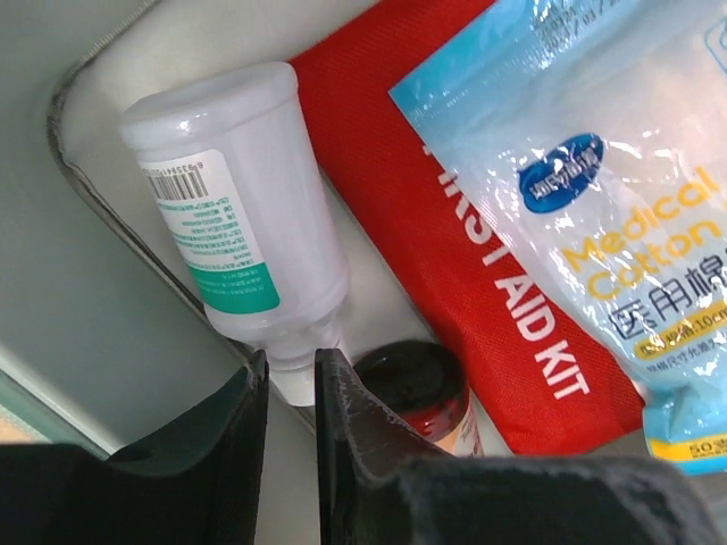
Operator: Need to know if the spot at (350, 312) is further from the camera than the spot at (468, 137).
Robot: yes
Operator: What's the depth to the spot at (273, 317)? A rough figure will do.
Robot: 13cm
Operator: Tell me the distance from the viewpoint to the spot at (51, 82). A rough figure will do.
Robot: 12cm
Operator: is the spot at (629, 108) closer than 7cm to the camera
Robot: no
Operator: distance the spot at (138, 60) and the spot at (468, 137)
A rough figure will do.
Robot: 10cm
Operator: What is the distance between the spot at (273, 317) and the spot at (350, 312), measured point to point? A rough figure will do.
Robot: 6cm
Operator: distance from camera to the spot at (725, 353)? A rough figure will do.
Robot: 14cm
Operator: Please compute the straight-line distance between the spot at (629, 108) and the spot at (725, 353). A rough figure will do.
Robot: 7cm
